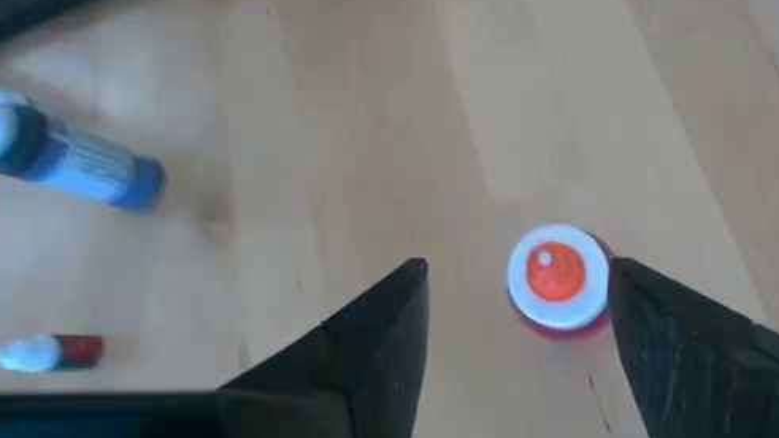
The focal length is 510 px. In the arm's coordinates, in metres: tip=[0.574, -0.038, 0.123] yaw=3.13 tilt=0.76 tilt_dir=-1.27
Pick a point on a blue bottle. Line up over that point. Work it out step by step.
Blue bottle: at (72, 159)
Where the gripper would land: (572, 335)
Gap right in the picture ≈ -0.239 m
Gap up in the picture ≈ 0.084 m
Picture right, in the arm's axes = (cos(yaw), sin(yaw)) = (cos(3.13), sin(3.13)) = (-1.000, 0.012)
Picture up, in the arm's axes = (-sin(yaw), cos(yaw)) = (-0.012, -1.000)
Move = gap right × picture right + gap up × picture up = -0.239 × (-1.000, 0.012) + 0.084 × (-0.012, -1.000) = (0.238, -0.087) m
Goal = tip + move = (0.574, -0.038) + (0.238, -0.087) = (0.812, -0.125) m
Length of the move = √(0.238² + (-0.087)²) = 0.253 m
Lined up before the move (within 0.02 m)? 0.253 ≥ 0.02, so no
